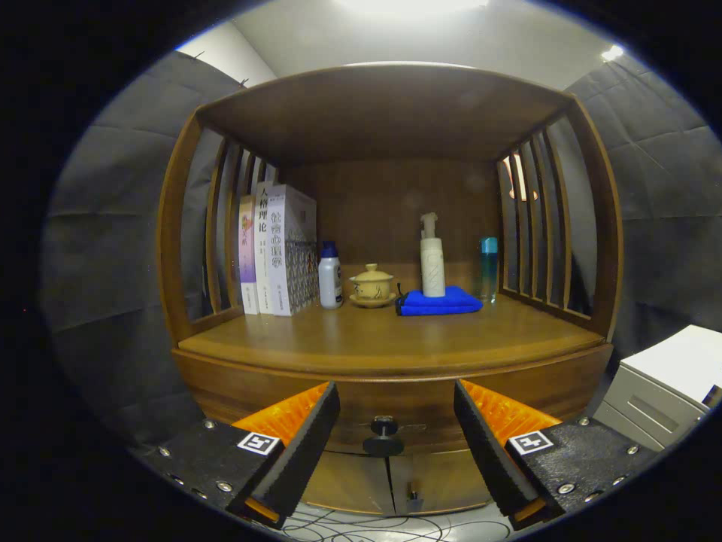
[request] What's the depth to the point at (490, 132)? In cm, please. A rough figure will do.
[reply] 34 cm
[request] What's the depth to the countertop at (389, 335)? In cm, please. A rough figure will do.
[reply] 31 cm
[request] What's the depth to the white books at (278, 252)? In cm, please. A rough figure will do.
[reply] 40 cm
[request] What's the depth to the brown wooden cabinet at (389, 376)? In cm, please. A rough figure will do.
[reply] 21 cm
